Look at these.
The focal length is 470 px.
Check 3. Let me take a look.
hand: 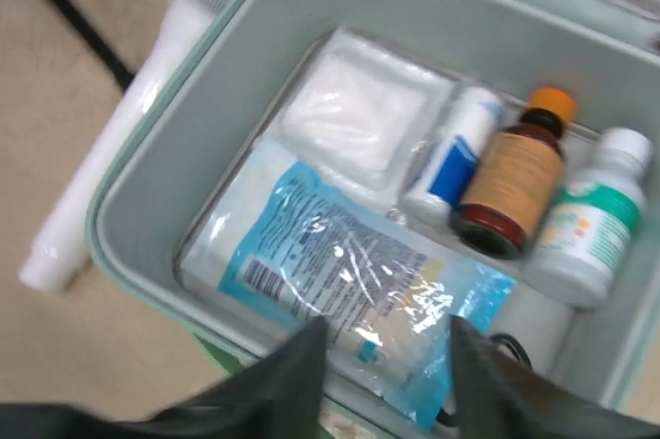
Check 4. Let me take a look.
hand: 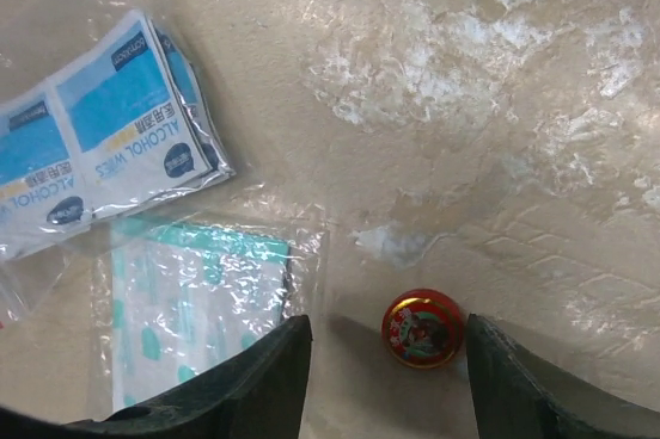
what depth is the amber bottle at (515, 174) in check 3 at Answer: 0.251m
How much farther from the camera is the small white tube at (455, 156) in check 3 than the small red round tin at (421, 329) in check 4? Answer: 0.123m
